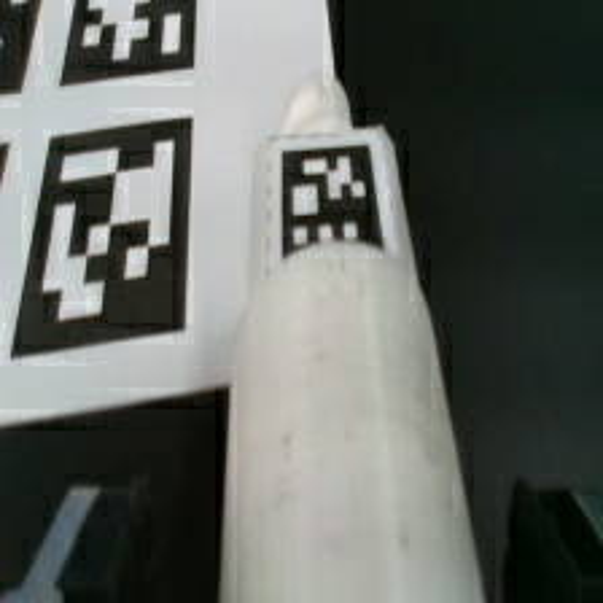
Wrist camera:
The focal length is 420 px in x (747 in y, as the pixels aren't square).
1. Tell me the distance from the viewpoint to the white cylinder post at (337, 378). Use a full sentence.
Along the camera's viewing axis, the white cylinder post at (337, 378) is 0.061 m out.
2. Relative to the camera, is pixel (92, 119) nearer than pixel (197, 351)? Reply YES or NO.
NO
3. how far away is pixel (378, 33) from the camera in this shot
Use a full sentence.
Pixel (378, 33) appears at a camera distance of 0.156 m.
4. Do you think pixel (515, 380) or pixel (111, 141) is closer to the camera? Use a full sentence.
Comparing pixel (515, 380) and pixel (111, 141), the smaller distance from the camera belongs to pixel (515, 380).
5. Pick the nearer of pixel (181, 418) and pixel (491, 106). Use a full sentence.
In the comparison between pixel (181, 418) and pixel (491, 106), the closer to the camera is pixel (181, 418).
